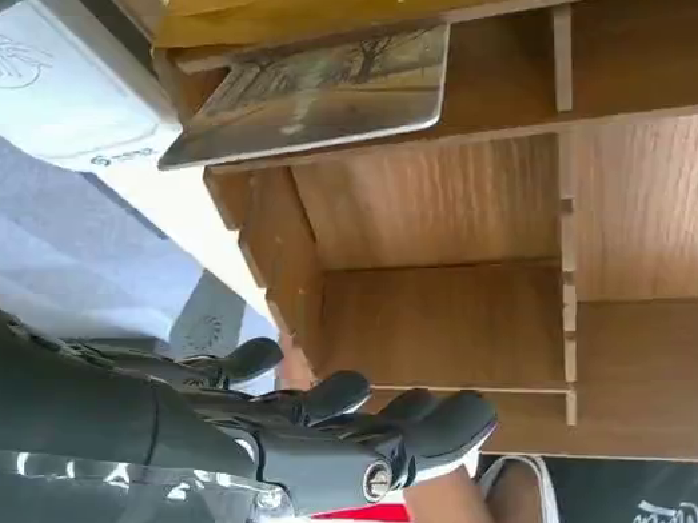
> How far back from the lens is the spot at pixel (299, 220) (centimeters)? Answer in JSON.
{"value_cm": 23.4}
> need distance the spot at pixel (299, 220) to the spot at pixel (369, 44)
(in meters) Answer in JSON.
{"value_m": 0.110}
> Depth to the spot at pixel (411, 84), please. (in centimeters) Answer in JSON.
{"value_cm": 10.9}
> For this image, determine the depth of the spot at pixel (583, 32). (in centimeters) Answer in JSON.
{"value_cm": 15.2}
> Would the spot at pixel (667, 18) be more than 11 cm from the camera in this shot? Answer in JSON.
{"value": true}
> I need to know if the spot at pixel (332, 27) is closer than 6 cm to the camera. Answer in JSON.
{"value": false}
